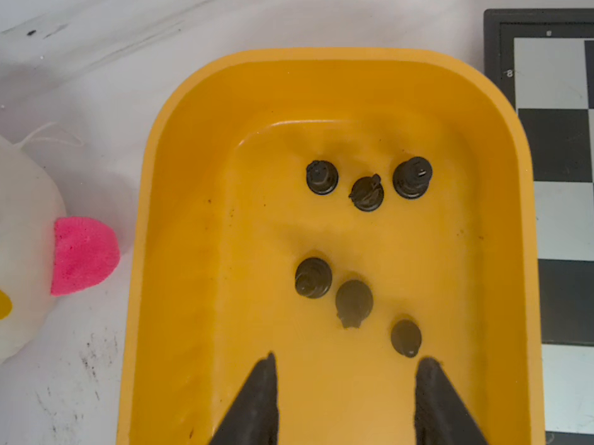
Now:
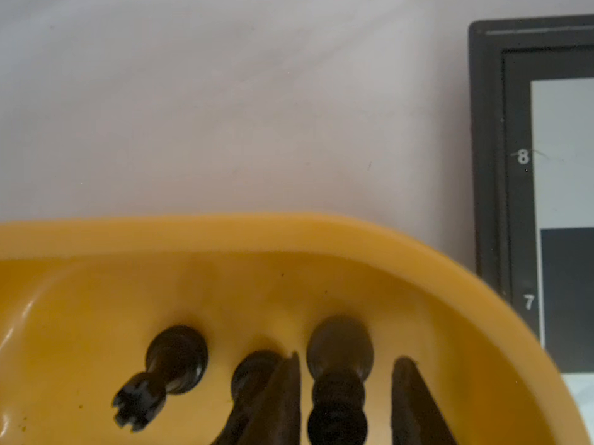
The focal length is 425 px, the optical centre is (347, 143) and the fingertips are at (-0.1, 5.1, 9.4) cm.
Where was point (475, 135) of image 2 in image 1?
[485, 62]
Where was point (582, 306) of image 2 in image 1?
[538, 147]
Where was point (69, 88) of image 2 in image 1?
[272, 39]
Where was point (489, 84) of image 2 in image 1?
[493, 38]
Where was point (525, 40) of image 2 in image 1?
[511, 18]
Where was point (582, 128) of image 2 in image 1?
[540, 61]
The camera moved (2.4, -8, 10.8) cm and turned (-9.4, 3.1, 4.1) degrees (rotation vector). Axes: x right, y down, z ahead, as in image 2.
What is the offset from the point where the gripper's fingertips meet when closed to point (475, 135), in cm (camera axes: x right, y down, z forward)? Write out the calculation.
Match in image 1: (485, 62)
Lens distortion: small
Corrected for the turn = (485, 62) rotated by (9.4, -3.1, -4.1) degrees = (457, -21)
Shift in y = -21 - 135 = -156 px
Pixels from centre = -21 - 143 = -164 px
Depth = (focal length * move down - pixels from centre * move ahead) / shift = (425 * (-8) - (-164) * 10.8) / (-156) = (-3400 - (-1771.2)) / (-156) = -1628.8 / (-156) = 10.4 cm
Right of the camera = (x - centre x) * depth / focal length = (475 - 347) * 10.4 / 425 = 3.1 cm
Down from the camera = (y - centre y) * depth / focal length = (135 - 143) * 10.4 / 425 = -0.2 cm
Offset = (right, down, depth) - fingertips = (3.1, -0.2, 10.4) - (-0.1, 5.1, 9.4) = (3.2, -5.3, 1.0) cm
Is that point where the fingertips would close? no
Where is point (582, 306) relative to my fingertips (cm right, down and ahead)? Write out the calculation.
Match in image 1: (538, 147)
Lens distortion: small
Corrected for the turn = (538, 147) rotated by (9.4, -3.1, -4.1) degrees = (511, 65)
Shift in y = 65 - 306 = -241 px
Pixels from centre = 65 - 143 = -78 px
Depth = (focal length * move down - pixels from centre * move ahead) / shift = (425 * (-8) - (-78) * 10.8) / (-241) = (-3400 - (-842.4)) / (-241) = -2557.6 / (-241) = 10.6 cm
Right of the camera ≈ 5.9 cm
Down from the camera ≈ 3.8 cm
Offset = (right, down, depth) - fingertips = (5.9, 3.8, 10.6) - (-0.1, 5.1, 9.4) = (6.0, -1.3, 1.2) cm
Is that point where the fingertips would close? no
